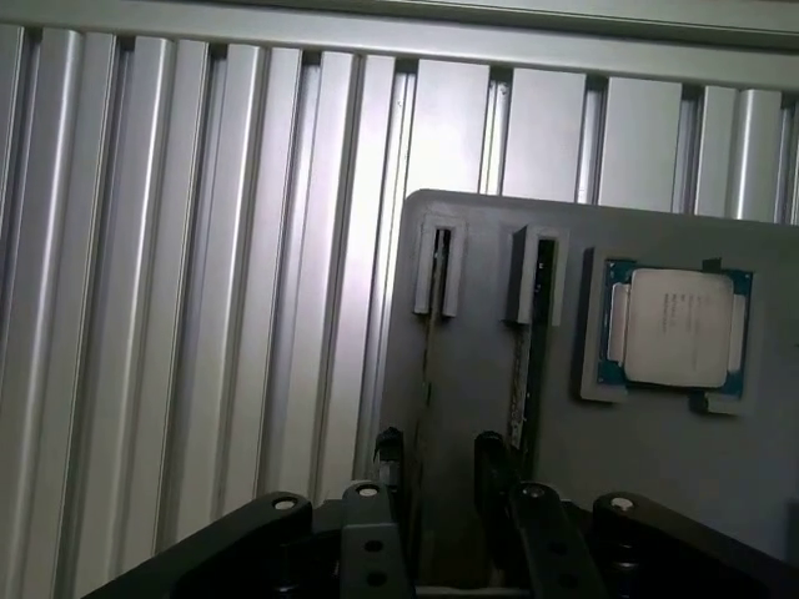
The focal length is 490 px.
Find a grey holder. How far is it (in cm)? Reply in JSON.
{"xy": [649, 463], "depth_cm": 18.9}
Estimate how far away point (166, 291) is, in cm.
20.6
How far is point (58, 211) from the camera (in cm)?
20.8
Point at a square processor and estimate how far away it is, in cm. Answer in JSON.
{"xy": [677, 327], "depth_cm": 17.6}
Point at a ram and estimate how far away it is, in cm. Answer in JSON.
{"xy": [436, 301], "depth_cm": 16.9}
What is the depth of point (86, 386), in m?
0.21
